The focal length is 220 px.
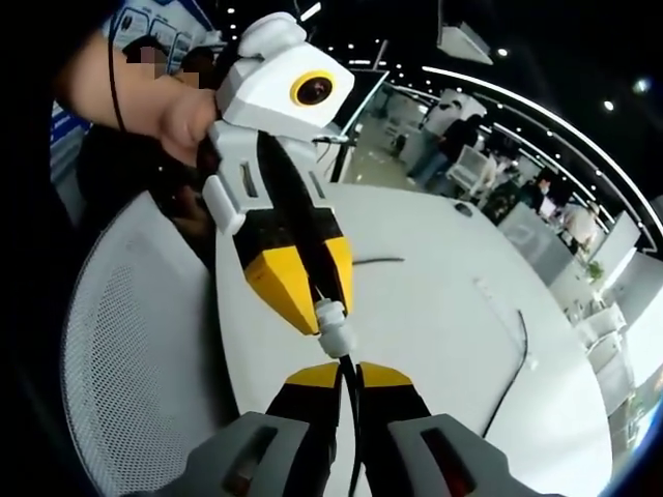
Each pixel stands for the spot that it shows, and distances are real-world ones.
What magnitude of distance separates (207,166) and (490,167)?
3.185 metres

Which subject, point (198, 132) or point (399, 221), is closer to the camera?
point (198, 132)

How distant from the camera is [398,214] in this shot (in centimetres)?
64.0

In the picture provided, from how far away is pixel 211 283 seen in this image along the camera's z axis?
0.327 metres

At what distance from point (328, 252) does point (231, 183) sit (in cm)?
6.3

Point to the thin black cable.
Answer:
(354,415)

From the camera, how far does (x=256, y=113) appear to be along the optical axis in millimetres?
99

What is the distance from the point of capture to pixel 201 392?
7.49 inches

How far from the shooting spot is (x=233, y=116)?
93 mm

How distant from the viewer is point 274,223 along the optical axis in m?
0.102

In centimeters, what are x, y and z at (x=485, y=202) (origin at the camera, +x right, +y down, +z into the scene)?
(184.3, -70.6, 230.5)

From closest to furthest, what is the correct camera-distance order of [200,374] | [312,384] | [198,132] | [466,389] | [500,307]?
[312,384]
[198,132]
[200,374]
[466,389]
[500,307]

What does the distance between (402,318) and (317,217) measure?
29.9 cm

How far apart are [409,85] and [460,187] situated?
3.249 meters

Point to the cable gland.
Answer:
(334, 328)

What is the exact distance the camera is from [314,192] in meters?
0.132

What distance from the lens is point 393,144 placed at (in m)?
4.021

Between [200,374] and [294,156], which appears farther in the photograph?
[200,374]

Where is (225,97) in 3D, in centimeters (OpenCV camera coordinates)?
(-6.7, -9.3, 8.8)
